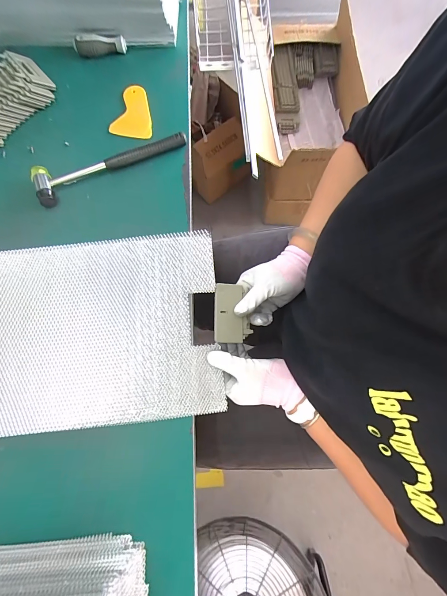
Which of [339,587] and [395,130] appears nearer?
[395,130]

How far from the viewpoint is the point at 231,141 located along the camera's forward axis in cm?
109.6

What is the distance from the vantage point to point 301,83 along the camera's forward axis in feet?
3.23

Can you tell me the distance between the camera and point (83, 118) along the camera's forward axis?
1.594 ft

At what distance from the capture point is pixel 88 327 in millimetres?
397

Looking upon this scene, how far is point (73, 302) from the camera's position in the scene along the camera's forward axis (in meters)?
0.41

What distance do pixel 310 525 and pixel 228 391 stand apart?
923 mm

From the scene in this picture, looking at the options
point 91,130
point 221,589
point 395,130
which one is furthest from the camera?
point 221,589

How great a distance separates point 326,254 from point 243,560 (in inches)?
35.87

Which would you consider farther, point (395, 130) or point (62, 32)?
point (62, 32)

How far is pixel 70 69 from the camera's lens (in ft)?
1.62

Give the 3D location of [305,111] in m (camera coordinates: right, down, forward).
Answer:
(0.277, -0.632, 0.967)

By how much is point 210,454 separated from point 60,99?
2.130 feet

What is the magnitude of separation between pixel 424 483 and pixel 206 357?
9.95 inches

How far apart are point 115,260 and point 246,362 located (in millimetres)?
235

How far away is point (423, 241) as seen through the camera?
20.9 centimetres

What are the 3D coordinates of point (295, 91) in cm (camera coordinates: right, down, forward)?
(24.6, -70.6, 97.7)

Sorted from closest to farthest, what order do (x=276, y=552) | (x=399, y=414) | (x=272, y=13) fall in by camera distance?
1. (x=399, y=414)
2. (x=276, y=552)
3. (x=272, y=13)

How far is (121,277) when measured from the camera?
16.06 inches

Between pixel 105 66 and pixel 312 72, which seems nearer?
pixel 105 66

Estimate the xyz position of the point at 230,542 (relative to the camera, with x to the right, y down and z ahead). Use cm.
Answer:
(2.1, 70.4, 82.5)

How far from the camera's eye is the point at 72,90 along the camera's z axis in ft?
1.60

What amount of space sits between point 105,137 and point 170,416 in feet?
1.49
